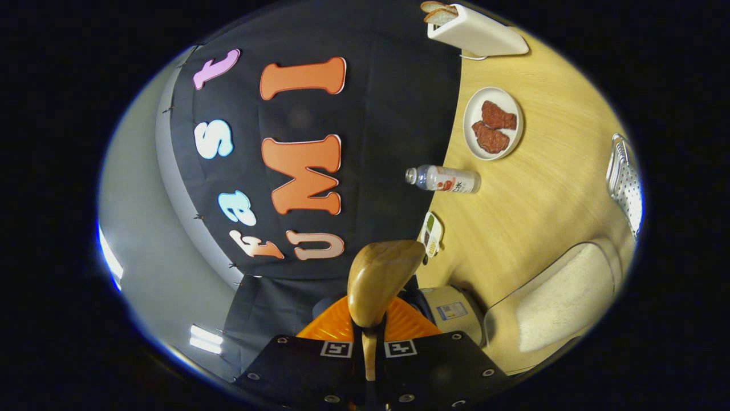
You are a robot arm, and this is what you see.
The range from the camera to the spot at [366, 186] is 71.9 cm.
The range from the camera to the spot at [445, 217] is 62.5 cm.
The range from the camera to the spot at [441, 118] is 52.7 cm.
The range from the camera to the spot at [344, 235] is 90.0 cm.
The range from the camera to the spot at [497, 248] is 33.2 cm.
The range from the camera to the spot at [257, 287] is 101.3 cm.
